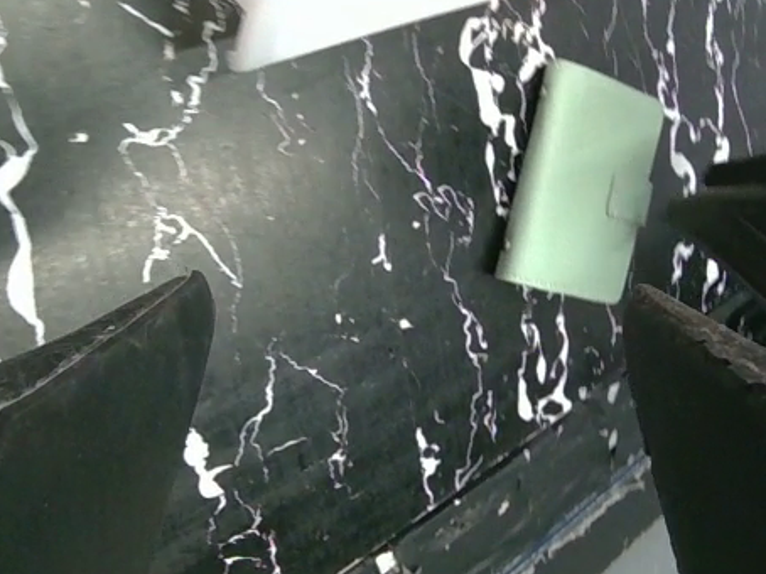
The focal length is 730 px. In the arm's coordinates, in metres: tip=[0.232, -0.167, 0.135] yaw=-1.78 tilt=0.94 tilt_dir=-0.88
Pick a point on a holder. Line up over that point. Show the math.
Holder: pixel (589, 174)
Going straight down, the gripper lands at: (175, 196)
Error right in the image ≈ 0.194 m
Error up in the image ≈ -0.011 m, ignoring height (the point only appears above the landing spot because of the viewpoint)
Image right, in the arm's axes = (cos(yaw), sin(yaw)) = (cos(-1.78), sin(-1.78)) = (-0.208, -0.978)
Image up, in the arm's axes = (-sin(yaw), cos(yaw)) = (0.978, -0.208)
Move = error right × image right + error up × image up = 0.194 × (-0.208, -0.978) + (-0.011) × (0.978, -0.208) = (-0.051, -0.187) m
Target = tip + move = (0.232, -0.167) + (-0.051, -0.187) = (0.181, -0.354) m
Distance to move = √((-0.051)² + (-0.187)²) = 0.194 m
Lined up before the move (within 0.02 m)? 0.194 ≥ 0.02, so no
